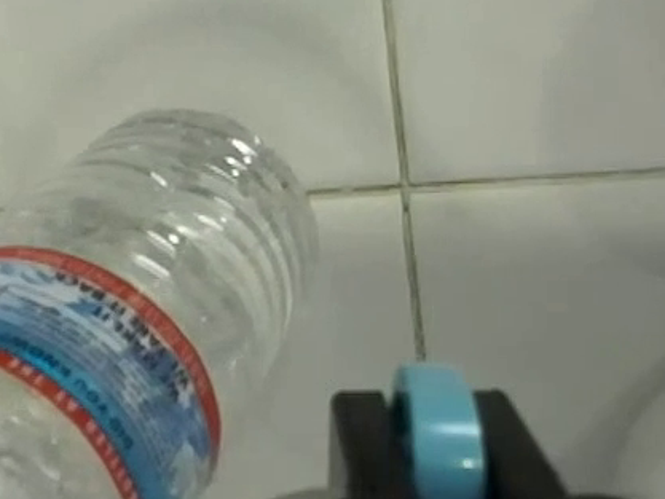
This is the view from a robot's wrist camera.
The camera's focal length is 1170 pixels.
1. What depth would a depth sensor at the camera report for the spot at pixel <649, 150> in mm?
about 271mm
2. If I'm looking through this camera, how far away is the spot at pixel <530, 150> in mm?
about 276mm
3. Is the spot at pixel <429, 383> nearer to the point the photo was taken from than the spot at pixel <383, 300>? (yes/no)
yes
